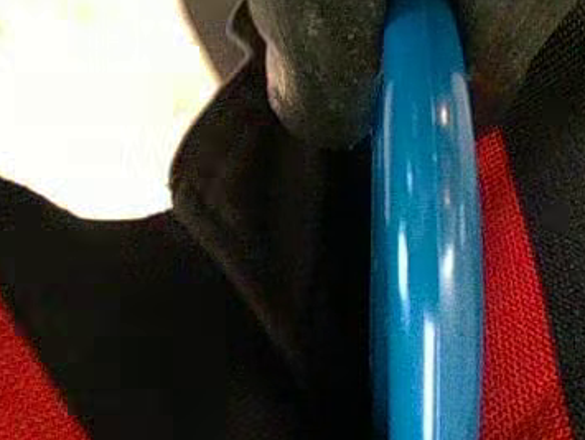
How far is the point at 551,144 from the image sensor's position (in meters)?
0.088

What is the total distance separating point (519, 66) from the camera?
7.2 centimetres

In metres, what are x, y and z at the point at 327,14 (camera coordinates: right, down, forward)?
(0.003, -0.020, 0.062)

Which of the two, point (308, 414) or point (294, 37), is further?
point (308, 414)

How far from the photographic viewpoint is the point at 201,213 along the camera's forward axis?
10.0cm

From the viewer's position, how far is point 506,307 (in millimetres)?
82

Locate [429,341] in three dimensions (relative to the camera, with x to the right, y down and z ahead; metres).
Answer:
(0.013, 0.012, 0.064)

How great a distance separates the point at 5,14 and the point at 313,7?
31.52 inches

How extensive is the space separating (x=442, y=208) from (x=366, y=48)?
0.74 inches

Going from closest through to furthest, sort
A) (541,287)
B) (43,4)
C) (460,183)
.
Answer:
(460,183)
(541,287)
(43,4)

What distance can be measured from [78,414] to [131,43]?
0.749 metres

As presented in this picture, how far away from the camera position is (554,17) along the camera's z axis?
63 mm

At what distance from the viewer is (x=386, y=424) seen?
0.072 meters

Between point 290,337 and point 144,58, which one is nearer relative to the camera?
point 290,337

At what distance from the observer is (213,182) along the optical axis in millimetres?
101

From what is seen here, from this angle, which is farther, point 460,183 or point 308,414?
point 308,414

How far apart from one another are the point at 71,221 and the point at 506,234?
0.060 m

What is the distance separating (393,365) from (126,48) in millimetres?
772

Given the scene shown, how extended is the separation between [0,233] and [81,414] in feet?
0.079

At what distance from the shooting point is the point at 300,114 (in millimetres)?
88

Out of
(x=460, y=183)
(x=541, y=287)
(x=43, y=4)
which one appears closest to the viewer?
(x=460, y=183)

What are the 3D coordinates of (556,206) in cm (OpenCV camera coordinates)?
(3.5, -0.2, 8.5)

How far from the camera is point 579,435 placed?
0.237 feet
